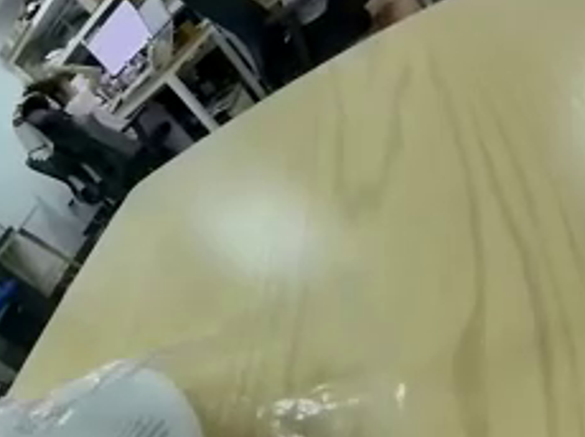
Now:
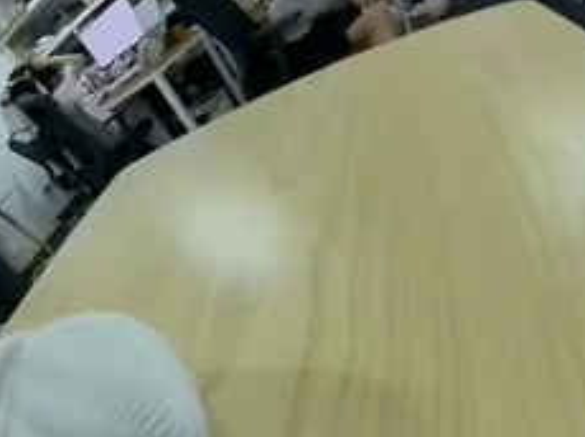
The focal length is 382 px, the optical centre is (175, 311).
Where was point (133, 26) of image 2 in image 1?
[140, 29]
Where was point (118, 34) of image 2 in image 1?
[126, 39]
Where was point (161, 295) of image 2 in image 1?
[194, 385]
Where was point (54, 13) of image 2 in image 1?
[60, 26]
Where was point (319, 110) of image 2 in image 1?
[387, 85]
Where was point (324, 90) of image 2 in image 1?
[385, 59]
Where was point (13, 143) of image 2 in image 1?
[32, 162]
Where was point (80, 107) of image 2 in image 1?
[94, 119]
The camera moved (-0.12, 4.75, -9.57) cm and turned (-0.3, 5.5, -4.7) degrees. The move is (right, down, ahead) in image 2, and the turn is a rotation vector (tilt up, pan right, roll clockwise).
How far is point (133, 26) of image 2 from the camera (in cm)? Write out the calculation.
Same point in image 1: (140, 29)
Lens distortion: too large to triangulate
Depth by eye ≈ 241.2 cm
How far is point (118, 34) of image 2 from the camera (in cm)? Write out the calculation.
Same point in image 1: (126, 39)
Lens distortion: too large to triangulate
Depth by eye ≈ 252.9 cm
